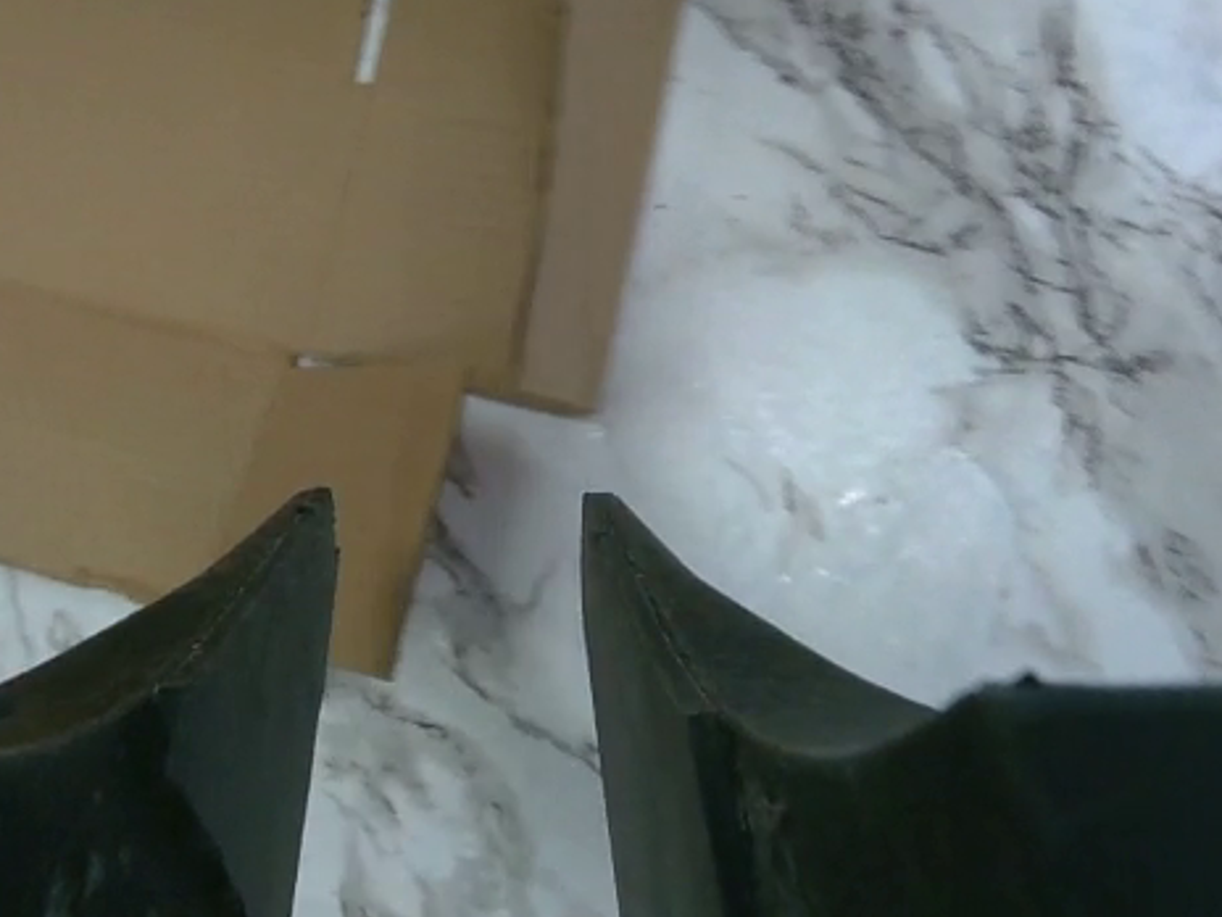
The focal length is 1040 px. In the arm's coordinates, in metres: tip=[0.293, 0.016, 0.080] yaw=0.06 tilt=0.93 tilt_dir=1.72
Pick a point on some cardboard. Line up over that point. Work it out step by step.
Cardboard: pixel (22, 164)
Spot straight below the gripper: (513, 495)
Offset right in the image ≈ -0.113 m
Offset up in the image ≈ 0.077 m
Image right, in the arm's axes = (cos(yaw), sin(yaw)) = (cos(0.06), sin(0.06)) = (0.998, 0.060)
Image up, in the arm's axes = (-sin(yaw), cos(yaw)) = (-0.060, 0.998)
Move = offset right × image right + offset up × image up = -0.113 × (0.998, 0.060) + 0.077 × (-0.060, 0.998) = (-0.117, 0.070) m
New position = tip + move = (0.293, 0.016) + (-0.117, 0.070) = (0.176, 0.086) m
Distance to move = √((-0.117)² + 0.070²) = 0.136 m
Lined up already (within 0.02 m)? 0.136 ≥ 0.02, so no
